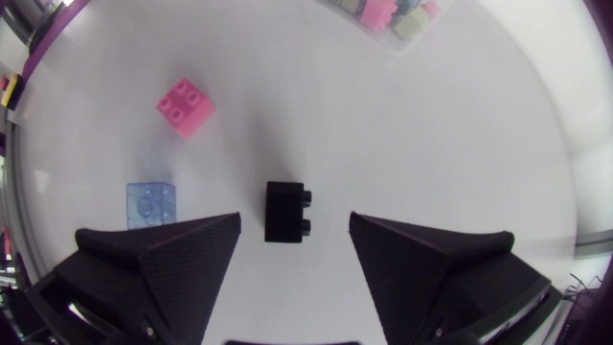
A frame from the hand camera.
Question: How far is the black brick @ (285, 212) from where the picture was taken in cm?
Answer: 11 centimetres

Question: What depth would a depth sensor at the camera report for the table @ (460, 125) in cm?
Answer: 17 centimetres

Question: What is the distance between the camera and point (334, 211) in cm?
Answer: 14 centimetres

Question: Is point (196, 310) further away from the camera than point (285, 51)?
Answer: no

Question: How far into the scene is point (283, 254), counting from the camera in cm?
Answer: 13 centimetres

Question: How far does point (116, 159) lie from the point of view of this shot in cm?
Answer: 14 centimetres

